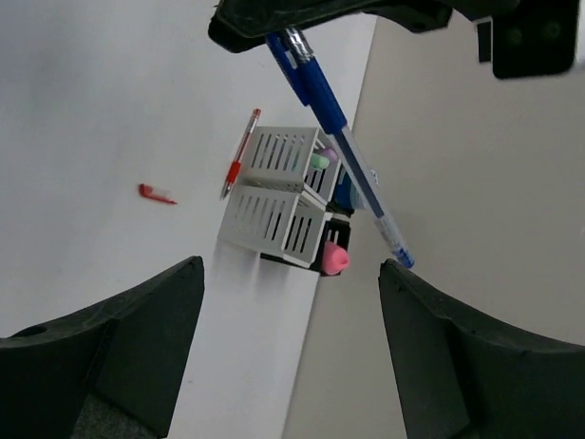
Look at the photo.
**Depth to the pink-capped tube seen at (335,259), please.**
51.8 centimetres

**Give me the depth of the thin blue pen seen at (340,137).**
14.9 centimetres

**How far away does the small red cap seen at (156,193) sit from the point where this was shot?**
40.4 centimetres

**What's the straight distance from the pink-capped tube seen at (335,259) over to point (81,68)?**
36.2 centimetres

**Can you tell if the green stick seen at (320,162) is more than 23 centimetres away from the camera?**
yes

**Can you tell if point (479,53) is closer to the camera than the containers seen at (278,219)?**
yes

